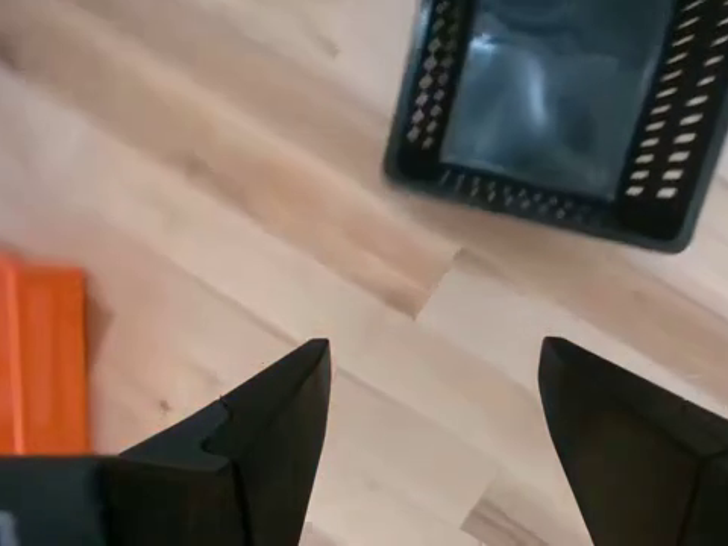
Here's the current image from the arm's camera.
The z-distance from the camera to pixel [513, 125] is 227mm.
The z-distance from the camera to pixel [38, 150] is 278mm.
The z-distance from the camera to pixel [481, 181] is 227mm.
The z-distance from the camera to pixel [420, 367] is 257mm.
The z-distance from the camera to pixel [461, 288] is 247mm.
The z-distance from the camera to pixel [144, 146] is 266mm.
